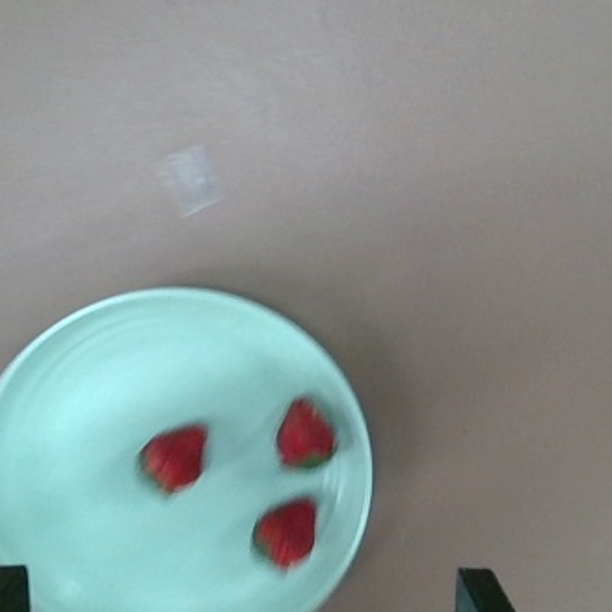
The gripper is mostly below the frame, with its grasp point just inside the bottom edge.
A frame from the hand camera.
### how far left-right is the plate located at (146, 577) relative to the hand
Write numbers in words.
Three inches to the left

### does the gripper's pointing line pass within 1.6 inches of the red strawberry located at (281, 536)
No

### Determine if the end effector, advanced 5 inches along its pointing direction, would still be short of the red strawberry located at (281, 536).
Yes

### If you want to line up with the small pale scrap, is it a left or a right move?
Left

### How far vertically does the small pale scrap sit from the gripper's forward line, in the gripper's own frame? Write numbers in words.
Four inches up

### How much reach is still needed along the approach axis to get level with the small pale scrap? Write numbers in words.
Eight inches

